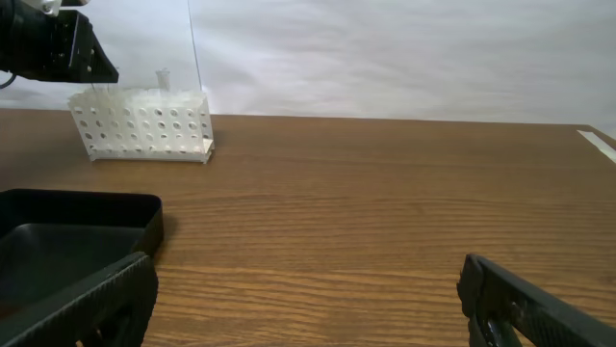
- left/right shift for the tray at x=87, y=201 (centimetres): left by 24.5
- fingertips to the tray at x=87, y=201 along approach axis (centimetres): 17.6
